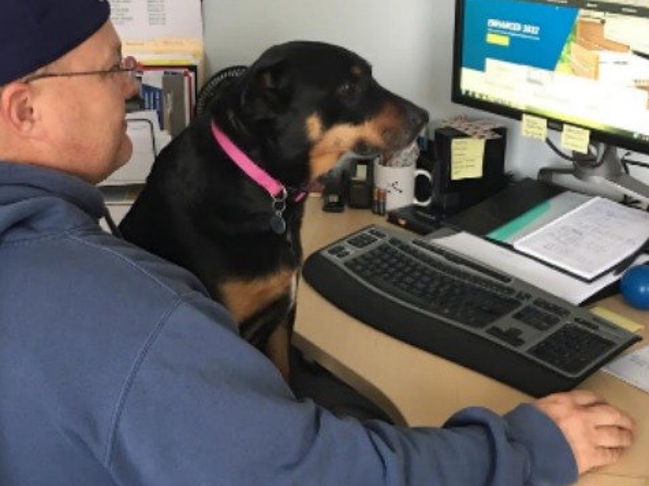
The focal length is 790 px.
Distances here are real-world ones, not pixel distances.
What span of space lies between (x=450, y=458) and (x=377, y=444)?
0.10 meters

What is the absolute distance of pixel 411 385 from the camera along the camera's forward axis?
3.92 feet

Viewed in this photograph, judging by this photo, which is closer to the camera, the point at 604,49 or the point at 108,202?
the point at 604,49

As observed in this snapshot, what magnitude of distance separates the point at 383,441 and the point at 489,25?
1.13 m

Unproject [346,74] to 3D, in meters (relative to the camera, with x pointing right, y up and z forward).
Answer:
(0.04, 0.32, 1.48)

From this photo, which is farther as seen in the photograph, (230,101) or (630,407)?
(230,101)

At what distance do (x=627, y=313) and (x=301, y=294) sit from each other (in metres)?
0.58

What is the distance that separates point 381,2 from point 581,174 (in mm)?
638

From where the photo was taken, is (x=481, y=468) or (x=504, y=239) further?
(x=504, y=239)

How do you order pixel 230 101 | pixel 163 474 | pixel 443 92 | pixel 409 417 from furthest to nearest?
pixel 443 92
pixel 230 101
pixel 409 417
pixel 163 474

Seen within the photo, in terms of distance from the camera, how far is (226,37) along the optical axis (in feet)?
6.67

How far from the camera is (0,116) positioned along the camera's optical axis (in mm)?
874

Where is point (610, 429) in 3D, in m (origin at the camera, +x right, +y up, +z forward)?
(0.36, -0.24, 1.03)

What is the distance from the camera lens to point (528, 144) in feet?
6.20

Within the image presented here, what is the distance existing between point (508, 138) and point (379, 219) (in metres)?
0.38

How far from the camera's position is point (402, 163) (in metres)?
1.82

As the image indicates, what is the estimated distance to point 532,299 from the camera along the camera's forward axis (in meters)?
1.35

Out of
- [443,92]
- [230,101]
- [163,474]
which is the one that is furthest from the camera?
[443,92]

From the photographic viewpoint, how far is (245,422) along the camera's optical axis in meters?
0.74

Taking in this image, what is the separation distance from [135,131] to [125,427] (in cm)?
144

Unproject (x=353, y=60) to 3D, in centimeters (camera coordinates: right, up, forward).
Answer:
(5, 35, 150)

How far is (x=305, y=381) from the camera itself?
62.7 inches

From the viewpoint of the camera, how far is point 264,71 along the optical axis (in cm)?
137
